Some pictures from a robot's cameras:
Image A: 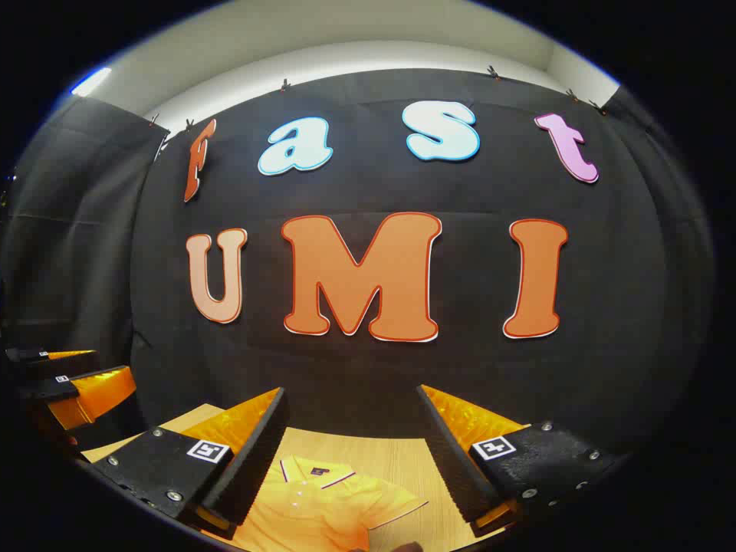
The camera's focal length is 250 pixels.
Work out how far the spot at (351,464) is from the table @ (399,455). approx. 12.1 cm
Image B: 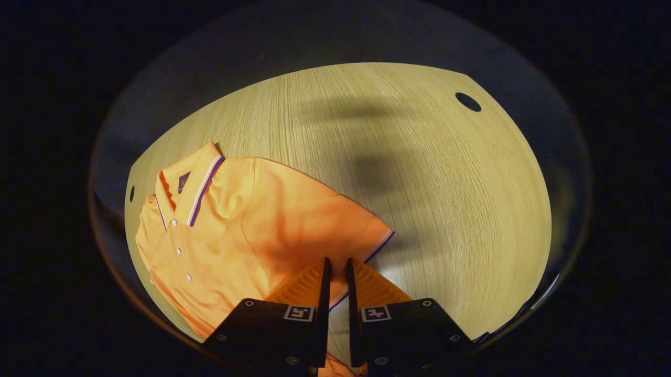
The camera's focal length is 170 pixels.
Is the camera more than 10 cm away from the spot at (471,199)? yes
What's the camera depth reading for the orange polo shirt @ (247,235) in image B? approx. 13.8 cm
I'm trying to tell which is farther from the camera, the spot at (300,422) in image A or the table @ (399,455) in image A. the spot at (300,422) in image A
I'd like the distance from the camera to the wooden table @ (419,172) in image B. approx. 15.3 cm
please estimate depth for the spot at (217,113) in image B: approx. 19.3 cm
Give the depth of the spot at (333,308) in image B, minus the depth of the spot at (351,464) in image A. -28.8 cm
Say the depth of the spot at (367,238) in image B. approx. 13.5 cm
